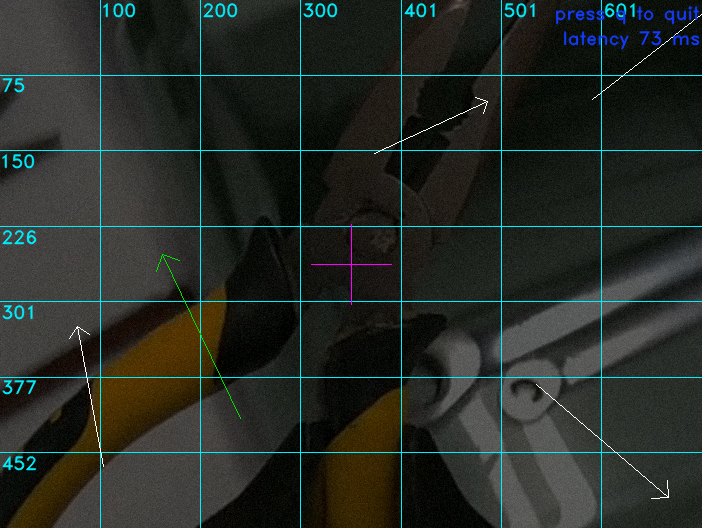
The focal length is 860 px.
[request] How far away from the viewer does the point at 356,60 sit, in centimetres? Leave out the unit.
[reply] 21.5
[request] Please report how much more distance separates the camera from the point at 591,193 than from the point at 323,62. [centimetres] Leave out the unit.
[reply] 12.7
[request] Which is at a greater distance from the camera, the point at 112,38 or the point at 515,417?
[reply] point at 112,38
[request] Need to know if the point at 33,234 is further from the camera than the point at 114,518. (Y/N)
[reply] Y
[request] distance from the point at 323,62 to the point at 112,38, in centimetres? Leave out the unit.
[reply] 22.9
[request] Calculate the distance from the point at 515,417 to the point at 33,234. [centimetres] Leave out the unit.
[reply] 21.4
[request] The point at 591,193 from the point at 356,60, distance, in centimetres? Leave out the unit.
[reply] 15.6
